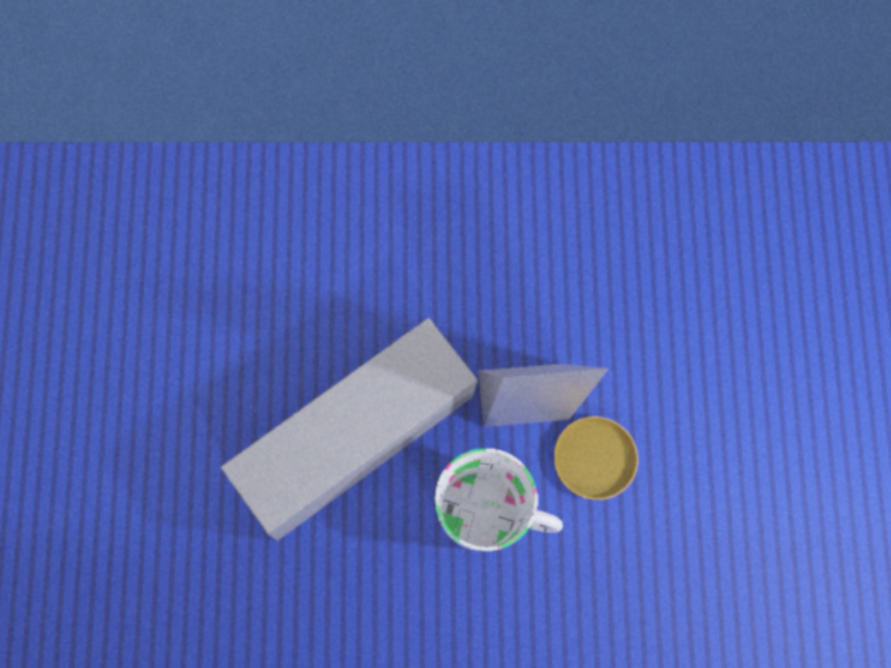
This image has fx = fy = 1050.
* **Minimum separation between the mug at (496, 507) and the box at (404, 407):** 45 millimeters
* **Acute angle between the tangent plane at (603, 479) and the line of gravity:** 90 degrees
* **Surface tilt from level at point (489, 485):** 1 degree
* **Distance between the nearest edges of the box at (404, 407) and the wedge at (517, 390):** 8 millimeters
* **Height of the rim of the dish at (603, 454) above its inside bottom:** 11 millimeters
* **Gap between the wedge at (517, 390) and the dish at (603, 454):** 6 millimeters
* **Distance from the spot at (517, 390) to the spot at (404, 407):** 116 millimeters
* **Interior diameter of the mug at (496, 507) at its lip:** 80 millimeters
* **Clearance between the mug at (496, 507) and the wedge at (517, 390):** 35 millimeters
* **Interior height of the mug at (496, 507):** 81 millimeters
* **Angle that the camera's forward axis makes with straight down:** 16 degrees
